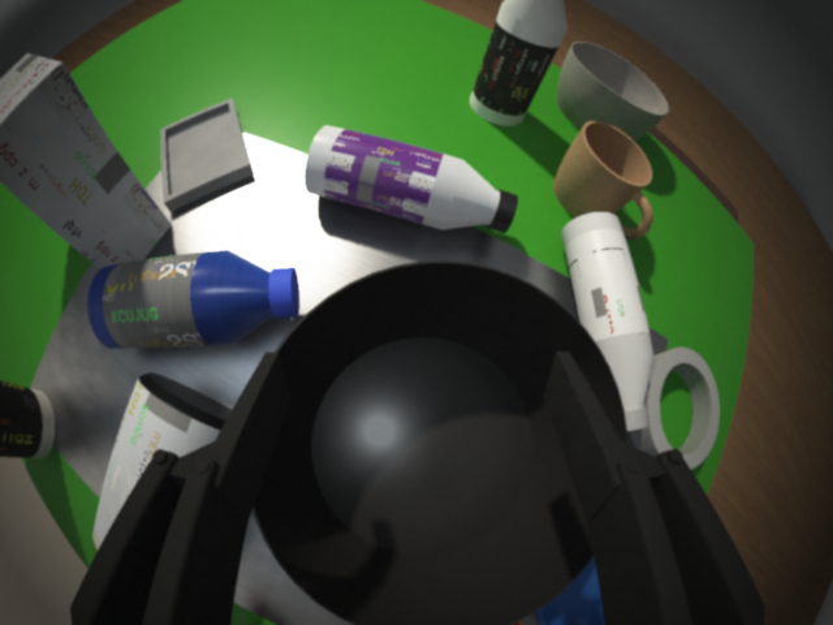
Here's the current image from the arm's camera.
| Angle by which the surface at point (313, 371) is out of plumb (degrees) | 14 |
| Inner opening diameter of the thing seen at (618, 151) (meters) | 0.067 |
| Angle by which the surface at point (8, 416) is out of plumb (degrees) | 0 |
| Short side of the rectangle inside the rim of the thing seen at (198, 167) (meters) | 0.069 |
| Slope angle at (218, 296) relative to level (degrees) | 35 |
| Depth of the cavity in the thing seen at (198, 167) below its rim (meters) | 0.008 |
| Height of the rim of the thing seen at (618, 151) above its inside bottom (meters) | 0.067 |
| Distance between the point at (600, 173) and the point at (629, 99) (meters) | 0.256 |
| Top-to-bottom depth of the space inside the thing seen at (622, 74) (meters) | 0.068 |
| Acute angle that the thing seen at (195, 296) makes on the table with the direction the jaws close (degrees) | 6 |
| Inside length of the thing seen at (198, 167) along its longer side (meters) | 0.096 |
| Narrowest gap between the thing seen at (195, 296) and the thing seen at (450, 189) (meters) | 0.063 |
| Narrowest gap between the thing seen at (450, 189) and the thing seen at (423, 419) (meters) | 0.062 |
